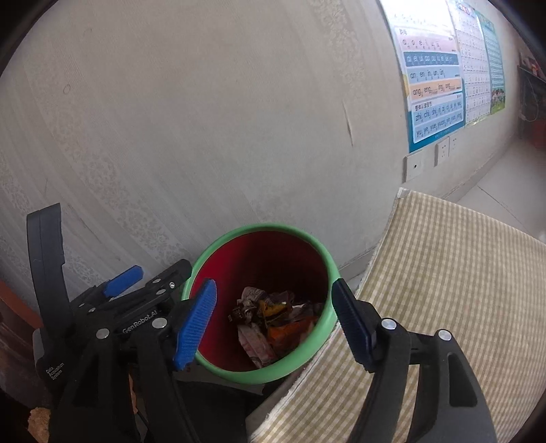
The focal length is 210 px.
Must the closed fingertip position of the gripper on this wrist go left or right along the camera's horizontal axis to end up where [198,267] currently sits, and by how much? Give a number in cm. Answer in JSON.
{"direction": "left", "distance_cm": 12.6}

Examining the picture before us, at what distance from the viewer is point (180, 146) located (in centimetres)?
30.9

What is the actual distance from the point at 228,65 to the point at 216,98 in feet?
0.20

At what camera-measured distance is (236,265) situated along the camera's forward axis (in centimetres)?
38.5

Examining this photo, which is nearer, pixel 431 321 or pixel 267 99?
pixel 431 321

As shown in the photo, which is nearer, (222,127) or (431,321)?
(431,321)

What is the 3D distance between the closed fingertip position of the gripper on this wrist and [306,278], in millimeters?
251

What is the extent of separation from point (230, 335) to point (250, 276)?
0.13 meters

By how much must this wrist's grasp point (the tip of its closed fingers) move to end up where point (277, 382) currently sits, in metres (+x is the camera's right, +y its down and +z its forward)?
(0.004, 0.146, 0.073)

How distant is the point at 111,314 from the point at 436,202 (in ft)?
1.38

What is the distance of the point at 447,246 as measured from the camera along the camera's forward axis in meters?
0.22

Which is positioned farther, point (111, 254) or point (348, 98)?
point (111, 254)

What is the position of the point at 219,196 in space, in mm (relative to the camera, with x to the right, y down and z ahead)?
(-103, -65, 392)

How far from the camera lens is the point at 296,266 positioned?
0.36 m

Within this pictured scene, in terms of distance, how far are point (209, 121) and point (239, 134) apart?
59mm

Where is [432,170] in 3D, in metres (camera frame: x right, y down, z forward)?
(0.542, -0.203, 0.541)

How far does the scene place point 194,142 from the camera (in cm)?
31.4

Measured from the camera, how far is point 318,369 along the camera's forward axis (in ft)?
0.63

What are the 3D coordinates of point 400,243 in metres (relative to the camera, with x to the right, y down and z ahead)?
(0.178, 0.019, 0.256)

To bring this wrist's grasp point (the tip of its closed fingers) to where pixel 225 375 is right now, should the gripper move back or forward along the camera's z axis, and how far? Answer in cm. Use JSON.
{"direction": "forward", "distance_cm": 6.1}

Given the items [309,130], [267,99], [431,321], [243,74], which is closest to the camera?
[431,321]

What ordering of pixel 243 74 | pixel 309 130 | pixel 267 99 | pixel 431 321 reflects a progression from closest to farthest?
pixel 431 321, pixel 243 74, pixel 267 99, pixel 309 130

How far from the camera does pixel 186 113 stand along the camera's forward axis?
0.914 ft

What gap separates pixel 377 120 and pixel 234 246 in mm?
410

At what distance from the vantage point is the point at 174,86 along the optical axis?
24.4 centimetres

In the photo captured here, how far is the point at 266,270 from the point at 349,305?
326 mm

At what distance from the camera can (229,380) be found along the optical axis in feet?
0.61
